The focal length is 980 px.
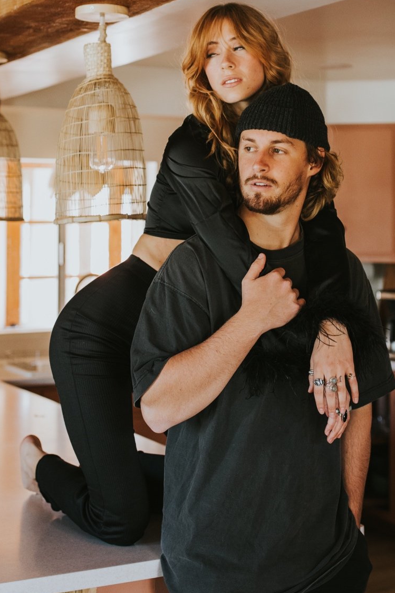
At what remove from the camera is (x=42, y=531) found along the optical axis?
2177 mm

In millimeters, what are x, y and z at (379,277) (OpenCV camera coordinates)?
(1096, -115, 5893)

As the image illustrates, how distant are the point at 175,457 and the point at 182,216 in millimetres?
532

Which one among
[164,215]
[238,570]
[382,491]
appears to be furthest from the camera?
[382,491]

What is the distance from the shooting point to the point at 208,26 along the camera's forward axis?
1995 mm

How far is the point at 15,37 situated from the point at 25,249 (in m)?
3.17

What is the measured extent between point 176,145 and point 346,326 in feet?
1.70

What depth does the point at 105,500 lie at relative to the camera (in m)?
2.12

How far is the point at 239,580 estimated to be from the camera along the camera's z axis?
1730 mm

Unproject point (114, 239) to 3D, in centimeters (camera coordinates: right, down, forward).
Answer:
(-47, -32, 561)

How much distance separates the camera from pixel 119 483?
2.12m

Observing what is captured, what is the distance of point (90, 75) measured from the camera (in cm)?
242

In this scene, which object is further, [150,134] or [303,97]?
[150,134]

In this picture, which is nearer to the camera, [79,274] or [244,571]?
[244,571]

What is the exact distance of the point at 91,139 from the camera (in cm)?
235

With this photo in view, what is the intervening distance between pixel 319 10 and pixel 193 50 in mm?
1821

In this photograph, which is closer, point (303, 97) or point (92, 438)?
point (303, 97)

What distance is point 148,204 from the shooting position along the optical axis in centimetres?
217

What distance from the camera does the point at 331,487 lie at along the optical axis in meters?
1.83

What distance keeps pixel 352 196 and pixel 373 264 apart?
650 mm

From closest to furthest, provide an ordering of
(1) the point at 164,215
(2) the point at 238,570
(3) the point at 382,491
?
(2) the point at 238,570, (1) the point at 164,215, (3) the point at 382,491

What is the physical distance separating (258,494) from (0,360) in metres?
3.43

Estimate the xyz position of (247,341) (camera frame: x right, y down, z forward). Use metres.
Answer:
(0.08, 0.07, 1.66)
